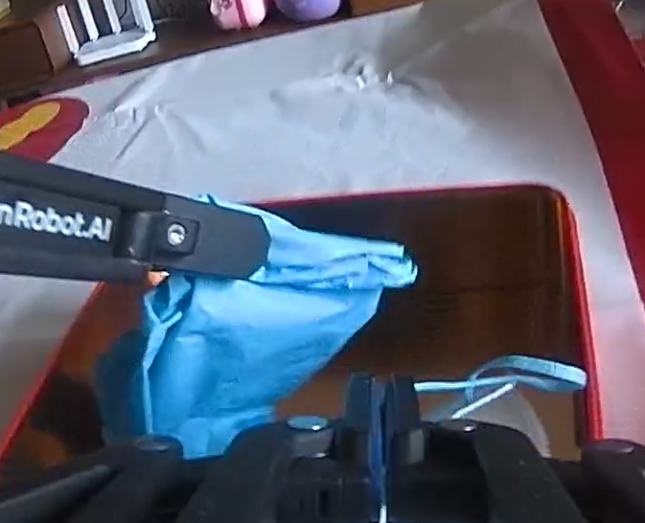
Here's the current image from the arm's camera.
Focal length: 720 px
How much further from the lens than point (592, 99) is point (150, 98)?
~22.2 centimetres
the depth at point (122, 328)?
~27.7 centimetres
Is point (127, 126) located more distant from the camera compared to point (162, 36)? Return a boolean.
false
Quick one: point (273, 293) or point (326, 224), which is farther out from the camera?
point (326, 224)
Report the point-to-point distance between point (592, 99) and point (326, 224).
~18.6 centimetres
